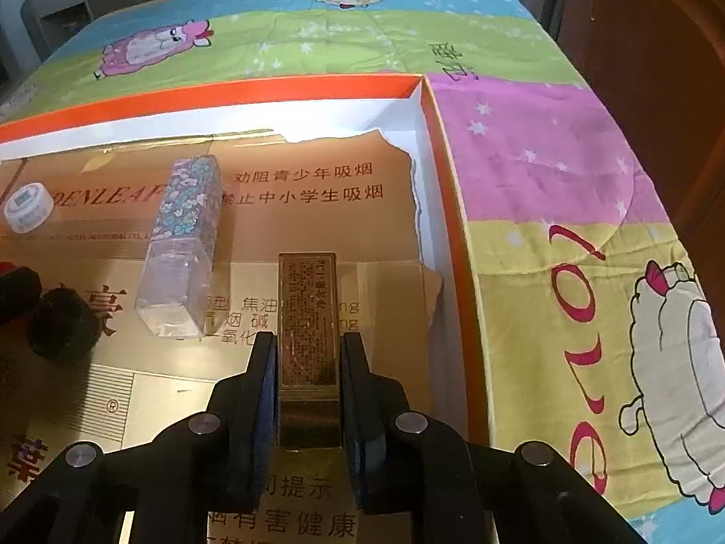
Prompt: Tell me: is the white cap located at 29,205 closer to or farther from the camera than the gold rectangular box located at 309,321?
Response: farther

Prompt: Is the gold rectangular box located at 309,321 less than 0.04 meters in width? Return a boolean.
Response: true

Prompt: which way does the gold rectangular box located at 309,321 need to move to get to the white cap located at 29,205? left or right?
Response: left

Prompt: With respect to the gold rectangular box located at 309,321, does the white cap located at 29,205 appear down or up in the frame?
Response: up

